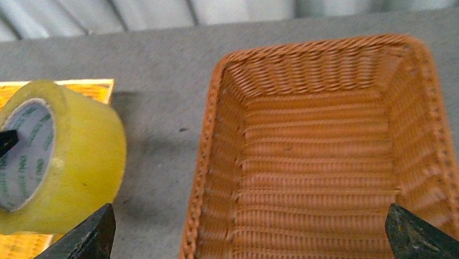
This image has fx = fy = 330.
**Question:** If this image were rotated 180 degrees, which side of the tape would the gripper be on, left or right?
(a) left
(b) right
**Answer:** a

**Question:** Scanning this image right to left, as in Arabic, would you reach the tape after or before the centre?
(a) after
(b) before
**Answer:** a

